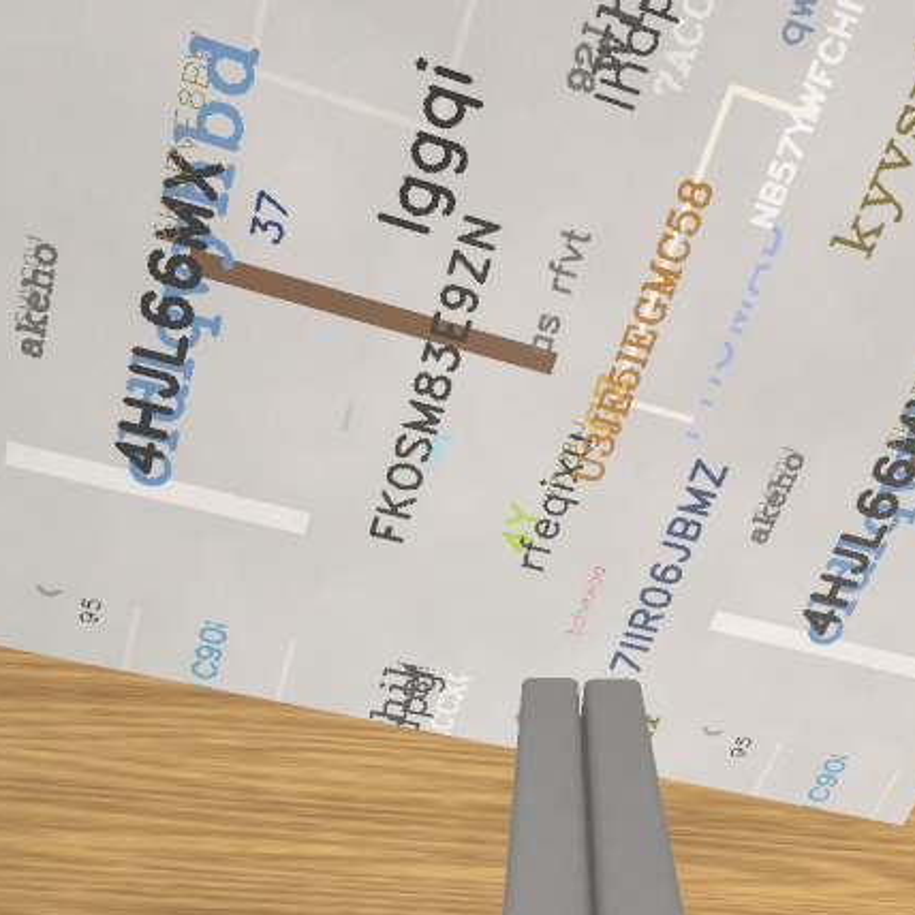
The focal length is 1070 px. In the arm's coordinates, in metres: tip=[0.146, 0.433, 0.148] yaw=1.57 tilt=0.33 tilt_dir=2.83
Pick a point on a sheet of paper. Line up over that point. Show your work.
Sheet of paper: at (499, 347)
Where the gripper would land: (492, 408)
Offset right in the image ~ 0.001 m
Offset up in the image ~ 0.013 m
Image right, in the arm's axes = (cos(yaw), sin(yaw)) = (cos(1.57), sin(1.57)) = (0.001, 1.000)
Image up, in the arm's axes = (-sin(yaw), cos(yaw)) = (-1.000, 0.001)
Move = offset right * image right + offset up * image up = 0.001 * (0.001, 1.000) + 0.013 * (-1.000, 0.001) = (-0.013, 0.001) m
New position = tip + move = (0.146, 0.433) + (-0.013, 0.001) = (0.133, 0.434) m
Distance to move = sqrt((-0.013)**2 + 0.001**2) = 0.013 m
Lined up to begin with (within 0.02 m)? 0.013 < 0.02, so yes
